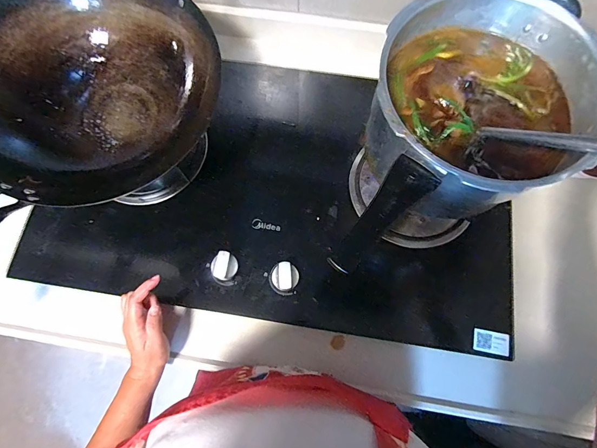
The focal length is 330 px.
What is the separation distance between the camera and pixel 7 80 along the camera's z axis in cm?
45.5

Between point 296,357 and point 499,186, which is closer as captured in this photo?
point 499,186

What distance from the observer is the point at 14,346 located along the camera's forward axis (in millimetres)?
1291

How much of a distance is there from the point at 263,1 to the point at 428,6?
0.333 meters

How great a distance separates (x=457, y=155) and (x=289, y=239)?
0.259m

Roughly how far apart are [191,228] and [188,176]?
0.084 m

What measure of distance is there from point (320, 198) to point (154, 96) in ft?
0.977

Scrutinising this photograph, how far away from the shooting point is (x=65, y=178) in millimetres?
430

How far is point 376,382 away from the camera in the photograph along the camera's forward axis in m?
0.460

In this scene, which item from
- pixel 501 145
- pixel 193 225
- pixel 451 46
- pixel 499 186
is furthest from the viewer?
pixel 193 225

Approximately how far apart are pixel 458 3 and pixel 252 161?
1.095 feet

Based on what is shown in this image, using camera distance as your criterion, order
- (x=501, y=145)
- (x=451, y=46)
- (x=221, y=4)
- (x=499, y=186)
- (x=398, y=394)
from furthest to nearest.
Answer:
(x=221, y=4)
(x=398, y=394)
(x=451, y=46)
(x=501, y=145)
(x=499, y=186)

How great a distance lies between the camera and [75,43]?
1.640ft

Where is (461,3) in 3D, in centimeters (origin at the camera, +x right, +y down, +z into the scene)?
(18.5, -24.9, 38.4)

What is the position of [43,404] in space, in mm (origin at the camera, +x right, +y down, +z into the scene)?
(-951, 674, 1218)

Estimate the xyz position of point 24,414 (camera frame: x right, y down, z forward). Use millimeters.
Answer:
(-1021, 709, 1214)

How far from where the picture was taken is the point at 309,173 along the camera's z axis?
53.8cm

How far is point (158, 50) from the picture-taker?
507mm

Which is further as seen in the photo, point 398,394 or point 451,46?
point 398,394

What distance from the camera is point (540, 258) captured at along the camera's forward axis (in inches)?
20.15

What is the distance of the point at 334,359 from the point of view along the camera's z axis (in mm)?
473

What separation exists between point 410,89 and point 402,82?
13 millimetres

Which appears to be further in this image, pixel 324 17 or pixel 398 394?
pixel 324 17
